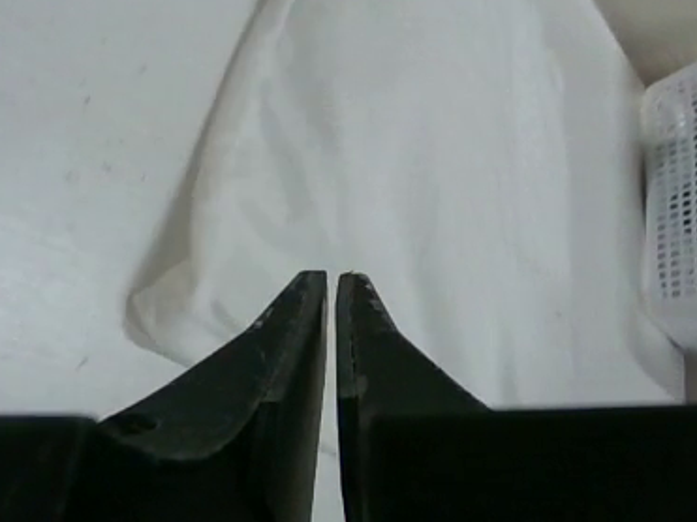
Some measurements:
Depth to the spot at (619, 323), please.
26.6 inches.
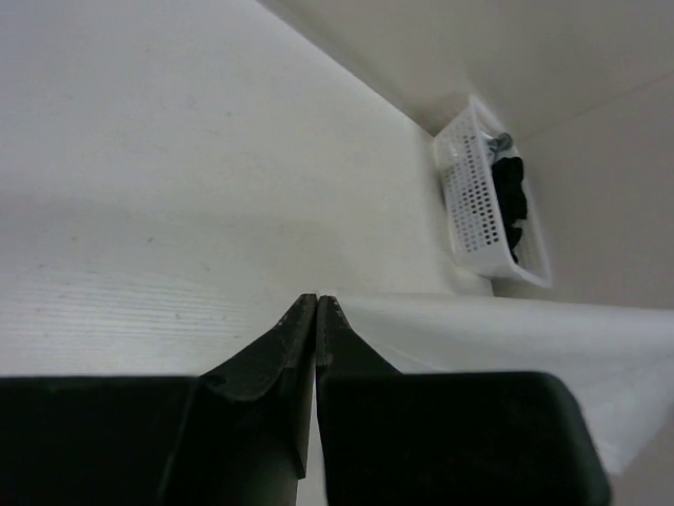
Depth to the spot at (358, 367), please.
3.2 inches.
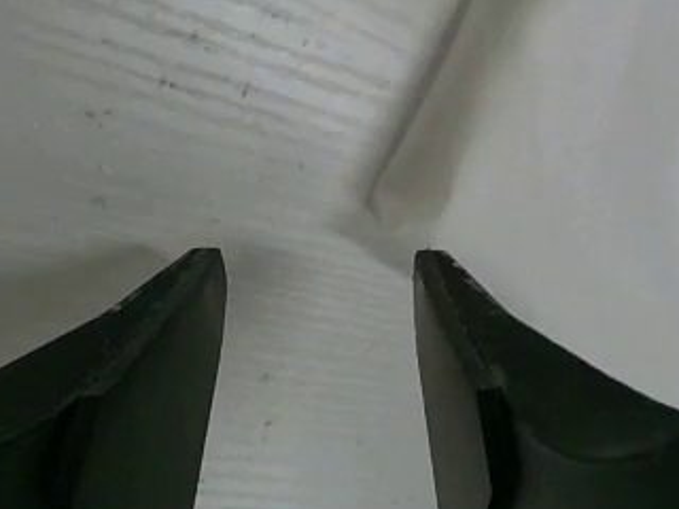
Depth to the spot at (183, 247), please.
6.5 inches.
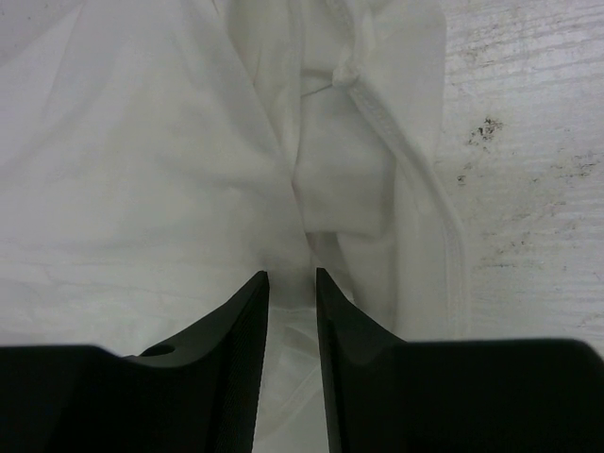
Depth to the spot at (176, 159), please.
6.6 inches.
